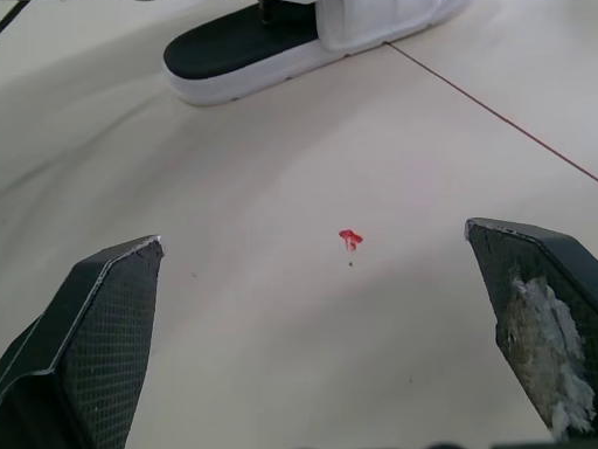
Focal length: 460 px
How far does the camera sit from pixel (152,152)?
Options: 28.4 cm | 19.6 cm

28.4 cm

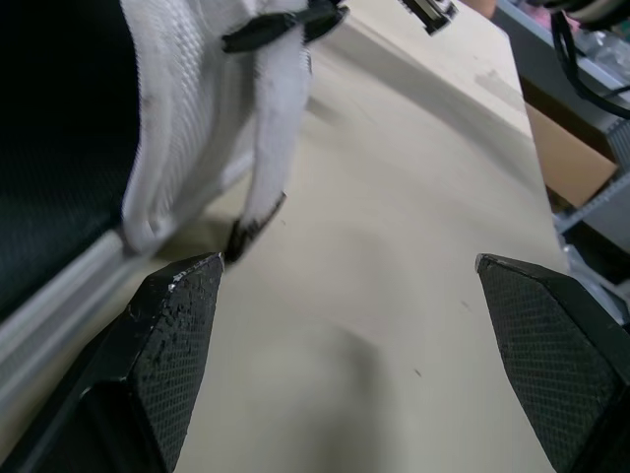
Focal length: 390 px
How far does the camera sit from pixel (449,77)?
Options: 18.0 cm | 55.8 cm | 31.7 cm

31.7 cm

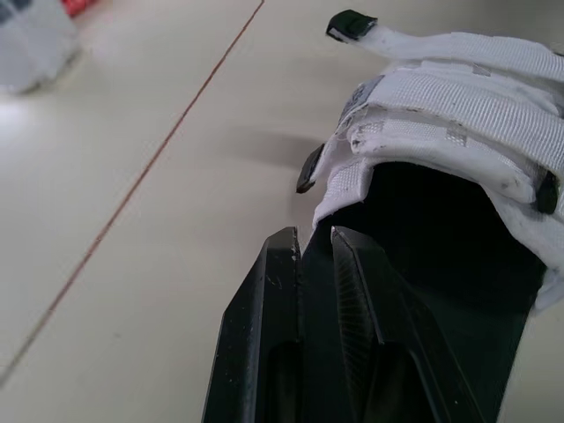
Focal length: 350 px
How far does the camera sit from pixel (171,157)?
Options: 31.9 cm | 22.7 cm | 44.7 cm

22.7 cm

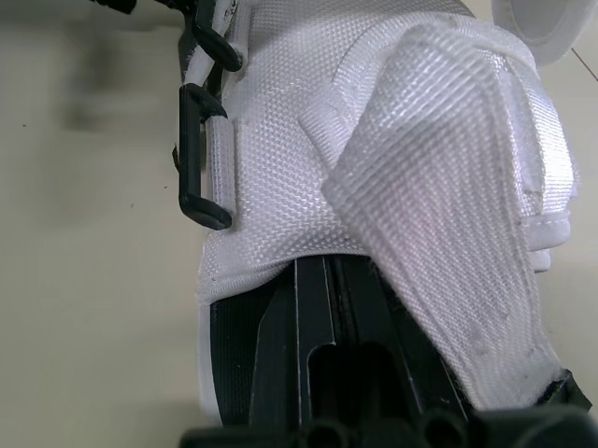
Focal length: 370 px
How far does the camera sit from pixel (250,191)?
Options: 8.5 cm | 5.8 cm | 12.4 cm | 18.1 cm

8.5 cm

